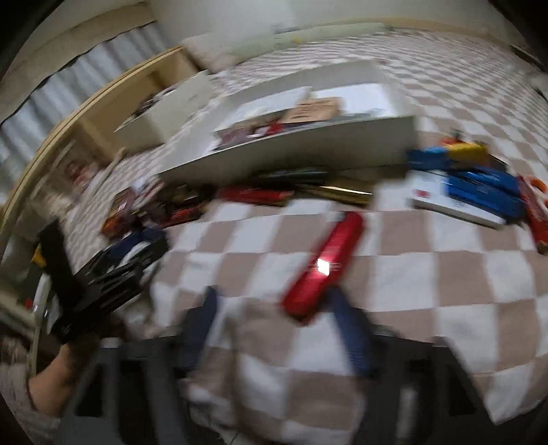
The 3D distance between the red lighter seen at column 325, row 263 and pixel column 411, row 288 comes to 2 inches.
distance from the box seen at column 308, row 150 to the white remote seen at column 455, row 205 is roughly 5 inches
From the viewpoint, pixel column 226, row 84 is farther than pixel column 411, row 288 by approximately 22 inches.
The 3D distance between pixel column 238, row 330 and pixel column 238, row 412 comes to 2 inches.
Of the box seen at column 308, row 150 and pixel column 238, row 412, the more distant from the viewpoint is the box seen at column 308, row 150.
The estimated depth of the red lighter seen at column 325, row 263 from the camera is 5 inches.
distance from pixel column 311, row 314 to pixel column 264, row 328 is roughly 1 inch
